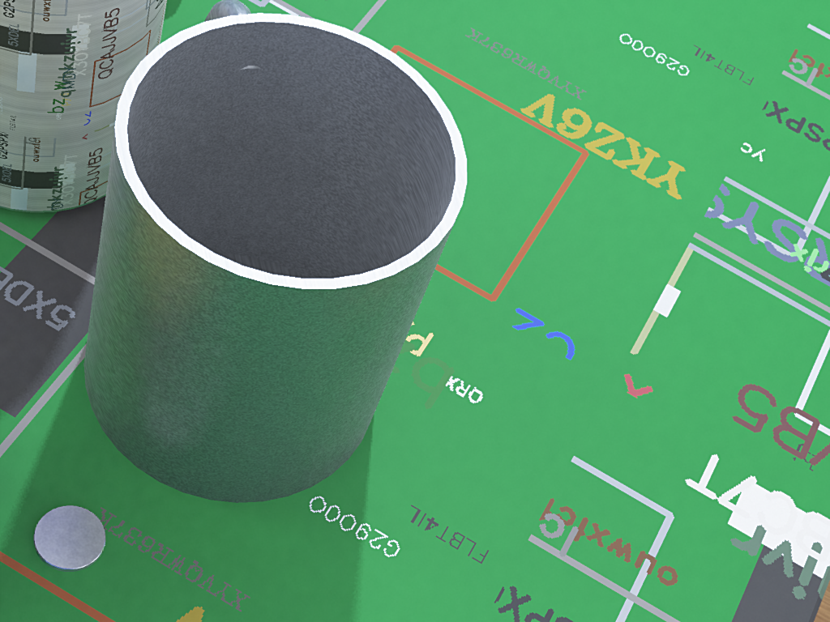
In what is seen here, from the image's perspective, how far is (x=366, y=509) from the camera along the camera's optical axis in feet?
1.582

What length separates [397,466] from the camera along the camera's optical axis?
1.619 feet

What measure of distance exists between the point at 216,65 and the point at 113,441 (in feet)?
0.384

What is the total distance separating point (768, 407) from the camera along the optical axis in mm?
541

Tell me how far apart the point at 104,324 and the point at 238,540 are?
0.250 ft

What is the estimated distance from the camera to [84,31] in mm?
448

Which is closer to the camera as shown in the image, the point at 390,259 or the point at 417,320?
the point at 390,259

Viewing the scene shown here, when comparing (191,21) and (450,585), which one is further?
(191,21)

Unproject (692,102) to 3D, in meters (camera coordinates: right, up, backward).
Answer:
(0.108, 0.081, -0.618)

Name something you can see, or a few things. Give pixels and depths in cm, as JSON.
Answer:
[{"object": "mug", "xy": [273, 195], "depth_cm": 49.4}]

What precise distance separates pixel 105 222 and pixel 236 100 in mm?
59

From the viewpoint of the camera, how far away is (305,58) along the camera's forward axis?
445 mm

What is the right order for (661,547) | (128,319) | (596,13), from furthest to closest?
1. (596,13)
2. (661,547)
3. (128,319)

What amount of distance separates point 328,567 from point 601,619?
0.084 metres

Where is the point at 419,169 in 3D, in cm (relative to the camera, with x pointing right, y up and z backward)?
(0.1, 4.0, -44.7)

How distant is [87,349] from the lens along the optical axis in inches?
18.77

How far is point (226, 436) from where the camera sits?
441mm

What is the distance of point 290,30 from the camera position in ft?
1.431
